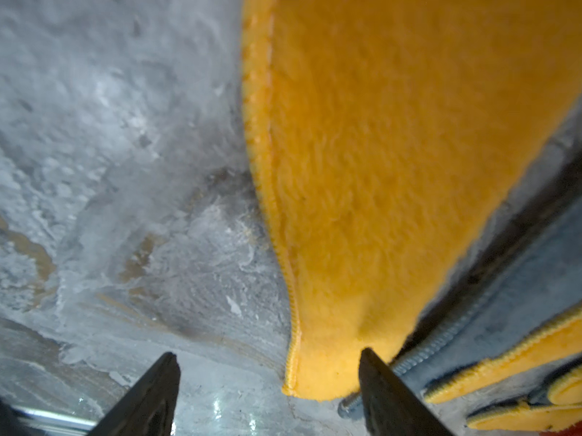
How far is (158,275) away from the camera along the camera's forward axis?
0.249 feet

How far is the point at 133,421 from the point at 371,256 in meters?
0.077

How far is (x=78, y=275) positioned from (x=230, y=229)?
0.163 ft

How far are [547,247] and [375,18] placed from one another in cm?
9.0

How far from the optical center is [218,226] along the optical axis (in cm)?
7.0

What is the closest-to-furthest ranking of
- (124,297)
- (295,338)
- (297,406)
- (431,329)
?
(124,297), (295,338), (431,329), (297,406)

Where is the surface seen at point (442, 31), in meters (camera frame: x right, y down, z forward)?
(0.029, -0.033, 0.050)

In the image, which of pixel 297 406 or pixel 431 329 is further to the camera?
pixel 297 406

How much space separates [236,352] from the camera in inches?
4.40

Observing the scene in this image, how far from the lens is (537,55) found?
0.056 metres

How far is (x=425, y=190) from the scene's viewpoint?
0.068 meters

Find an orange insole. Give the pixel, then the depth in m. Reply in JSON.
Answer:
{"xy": [398, 169], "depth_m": 0.064}

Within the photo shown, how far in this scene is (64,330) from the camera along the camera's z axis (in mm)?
83

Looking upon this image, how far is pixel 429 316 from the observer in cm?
12.1

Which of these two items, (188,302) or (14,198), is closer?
(14,198)

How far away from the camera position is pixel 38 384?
10.0cm

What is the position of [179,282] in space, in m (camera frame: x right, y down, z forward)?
(-0.038, 0.021, 0.080)

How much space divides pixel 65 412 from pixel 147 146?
0.514ft
